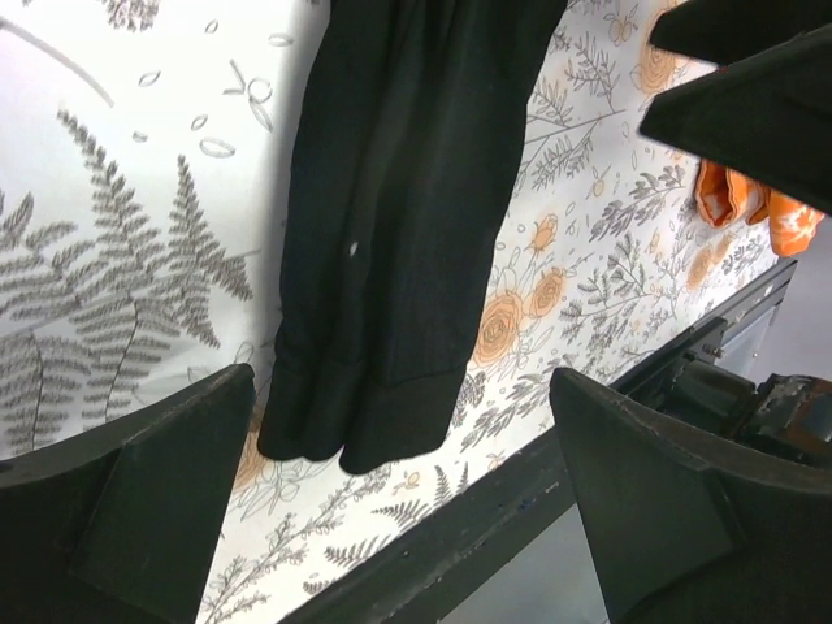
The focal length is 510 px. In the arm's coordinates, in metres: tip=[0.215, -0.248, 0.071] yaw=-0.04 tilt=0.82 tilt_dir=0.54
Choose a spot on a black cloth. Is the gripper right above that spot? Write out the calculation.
Black cloth: pixel (408, 146)
Going straight down, the gripper lands at: (333, 335)
Gap right in the picture ≈ 0.030 m
Gap up in the picture ≈ 0.058 m
Picture right, in the arm's axes = (cos(yaw), sin(yaw)) = (cos(-0.04), sin(-0.04)) = (0.999, -0.040)
Picture up, in the arm's axes = (-sin(yaw), cos(yaw)) = (0.040, 0.999)
Move = gap right × picture right + gap up × picture up = 0.030 × (0.999, -0.040) + 0.058 × (0.040, 0.999) = (0.032, 0.057) m
New position = tip + move = (0.215, -0.248) + (0.032, 0.057) = (0.247, -0.191) m
Length of the move = √(0.032² + 0.057²) = 0.065 m
Lined up (within 0.02 m)? 0.065 ≥ 0.02, so no
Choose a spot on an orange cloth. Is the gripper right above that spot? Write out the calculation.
Orange cloth: pixel (729, 195)
Going straight down, the gripper lands at: (333, 335)
Gap right in the picture ≈ 0.312 m
Gap up in the picture ≈ 0.002 m
Picture right, in the arm's axes = (cos(yaw), sin(yaw)) = (cos(-0.04), sin(-0.04)) = (0.999, -0.040)
Picture up, in the arm's axes = (-sin(yaw), cos(yaw)) = (0.040, 0.999)
Move = gap right × picture right + gap up × picture up = 0.312 × (0.999, -0.040) + 0.002 × (0.040, 0.999) = (0.312, -0.010) m
New position = tip + move = (0.215, -0.248) + (0.312, -0.010) = (0.527, -0.258) m
Length of the move = √(0.312² + (-0.010)²) = 0.312 m
Lined up (within 0.02 m)? 0.312 ≥ 0.02, so no
